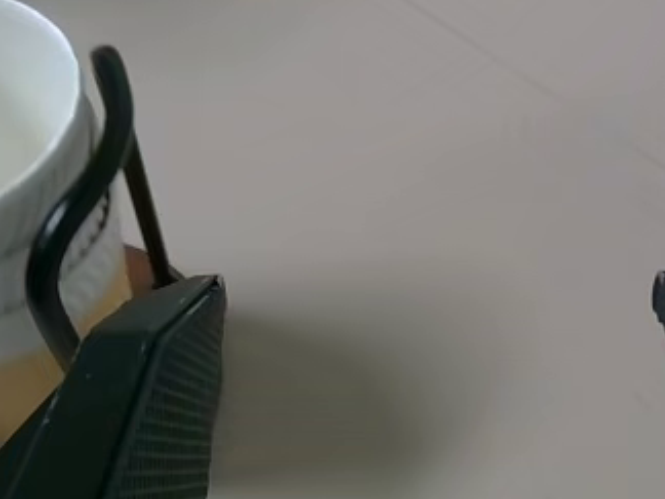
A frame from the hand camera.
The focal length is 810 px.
<question>Distance of the surface at 579,165 from the lens (inches)?</question>
<answer>13.0</answer>
<question>what is distance of the surface at 530,72 to the camera
Report lengths in inches.</question>
<answer>14.2</answer>
<question>Is the surface at 362,323 nearer than 20 inches to the camera or not? (yes/no)</question>
<answer>yes</answer>
<question>For my depth test, please say which of the surface at 154,407 and the surface at 647,120 is the farther object.</question>
<answer>surface at 647,120</answer>
